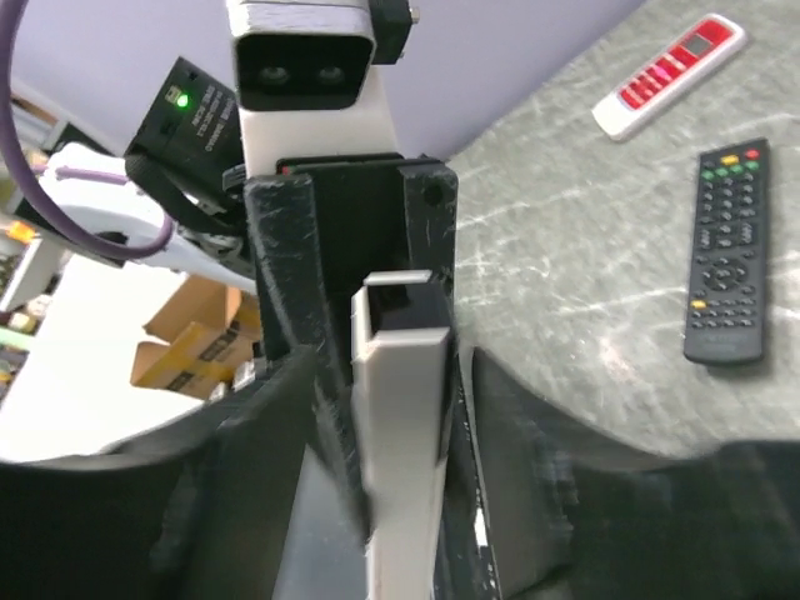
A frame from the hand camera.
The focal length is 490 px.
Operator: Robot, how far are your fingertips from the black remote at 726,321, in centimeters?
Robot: The fingertips are 28 cm from the black remote at 726,321.
